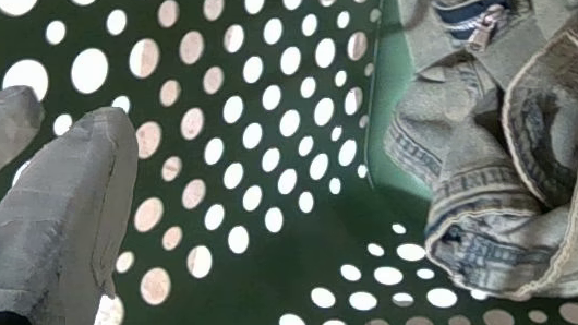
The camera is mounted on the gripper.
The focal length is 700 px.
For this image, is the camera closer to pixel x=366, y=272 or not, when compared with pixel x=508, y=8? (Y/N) N.
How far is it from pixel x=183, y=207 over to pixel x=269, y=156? ~68 mm.
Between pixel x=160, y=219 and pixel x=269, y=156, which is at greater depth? Pixel x=269, y=156.
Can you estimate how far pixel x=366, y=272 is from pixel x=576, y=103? ~177 mm.
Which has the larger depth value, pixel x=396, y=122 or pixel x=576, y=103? Pixel x=396, y=122.
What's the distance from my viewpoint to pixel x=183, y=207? ~373 mm.
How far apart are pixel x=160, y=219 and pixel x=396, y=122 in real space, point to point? ~174 mm.
